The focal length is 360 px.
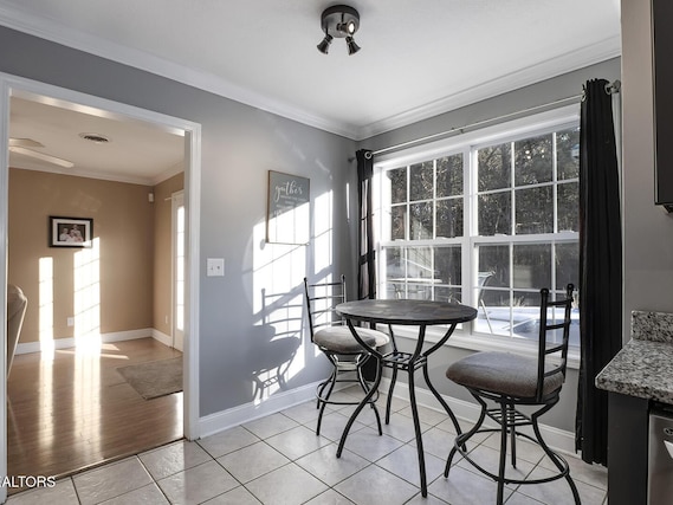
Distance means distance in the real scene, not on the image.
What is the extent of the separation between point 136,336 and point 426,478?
4944 millimetres

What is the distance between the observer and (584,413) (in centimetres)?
209

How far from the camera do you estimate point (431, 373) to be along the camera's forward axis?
3.01 metres

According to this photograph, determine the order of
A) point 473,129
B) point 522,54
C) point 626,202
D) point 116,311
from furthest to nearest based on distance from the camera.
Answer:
point 116,311 > point 473,129 > point 522,54 > point 626,202

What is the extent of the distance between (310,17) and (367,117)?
1.50 m

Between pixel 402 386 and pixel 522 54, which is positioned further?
pixel 402 386

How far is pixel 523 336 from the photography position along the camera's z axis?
8.59 ft

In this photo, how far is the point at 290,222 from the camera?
10.1ft

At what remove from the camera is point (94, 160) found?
4.49m

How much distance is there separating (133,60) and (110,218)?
3695 mm

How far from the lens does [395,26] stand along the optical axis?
2032 millimetres

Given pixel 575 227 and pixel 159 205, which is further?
pixel 159 205

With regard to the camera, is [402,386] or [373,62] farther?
[402,386]

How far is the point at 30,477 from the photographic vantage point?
1.95 m

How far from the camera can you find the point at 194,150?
247 cm

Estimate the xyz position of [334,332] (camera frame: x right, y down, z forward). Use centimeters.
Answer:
(-2, 59, 268)

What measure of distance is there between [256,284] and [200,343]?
1.96ft

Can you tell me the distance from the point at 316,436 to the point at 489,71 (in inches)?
109

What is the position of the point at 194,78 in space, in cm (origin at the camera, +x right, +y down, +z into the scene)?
(-98, -119, 248)

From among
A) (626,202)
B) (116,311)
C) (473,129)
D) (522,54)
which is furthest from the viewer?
(116,311)

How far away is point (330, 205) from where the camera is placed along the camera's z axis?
3.45 meters

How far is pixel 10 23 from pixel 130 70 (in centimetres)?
57

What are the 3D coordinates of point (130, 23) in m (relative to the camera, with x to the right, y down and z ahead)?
(-1.12, -1.25, 1.95)
